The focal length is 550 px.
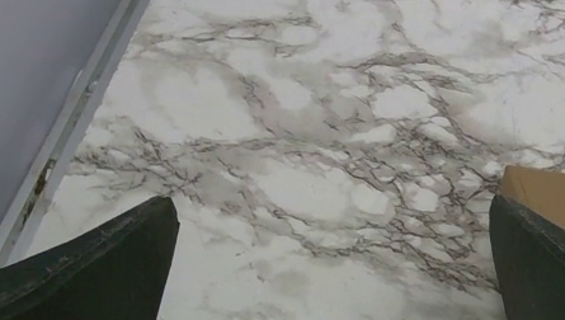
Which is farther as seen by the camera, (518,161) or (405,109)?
(405,109)

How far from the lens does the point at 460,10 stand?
54.7 cm

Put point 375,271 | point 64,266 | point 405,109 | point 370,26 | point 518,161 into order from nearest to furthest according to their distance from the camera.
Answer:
point 64,266, point 375,271, point 518,161, point 405,109, point 370,26

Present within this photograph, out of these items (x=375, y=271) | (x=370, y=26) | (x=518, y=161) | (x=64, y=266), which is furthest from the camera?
(x=370, y=26)

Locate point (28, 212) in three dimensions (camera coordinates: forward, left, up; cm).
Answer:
(47.7, 20.3, -4.2)

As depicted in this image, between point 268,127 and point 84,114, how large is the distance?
0.17 meters

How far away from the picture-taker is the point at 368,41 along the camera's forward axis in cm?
53.1

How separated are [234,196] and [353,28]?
0.695 feet

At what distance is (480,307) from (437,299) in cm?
3.2

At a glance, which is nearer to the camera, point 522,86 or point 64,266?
point 64,266

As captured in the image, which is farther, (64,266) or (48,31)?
(48,31)

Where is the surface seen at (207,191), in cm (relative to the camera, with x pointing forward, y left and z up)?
(45.6, 5.8, -2.5)

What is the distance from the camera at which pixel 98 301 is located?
11.0cm

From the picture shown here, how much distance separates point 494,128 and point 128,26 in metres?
0.37

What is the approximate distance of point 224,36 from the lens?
0.54 metres

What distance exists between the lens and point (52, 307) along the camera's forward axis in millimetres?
94

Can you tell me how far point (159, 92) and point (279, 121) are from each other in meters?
0.11

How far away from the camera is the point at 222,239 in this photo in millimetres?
434

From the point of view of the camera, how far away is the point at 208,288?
1.361 feet

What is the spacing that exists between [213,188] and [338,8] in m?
0.23

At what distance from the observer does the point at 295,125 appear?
19.06 inches

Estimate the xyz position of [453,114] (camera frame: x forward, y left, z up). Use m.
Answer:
(0.481, -0.155, 0.041)

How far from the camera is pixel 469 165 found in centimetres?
45.5
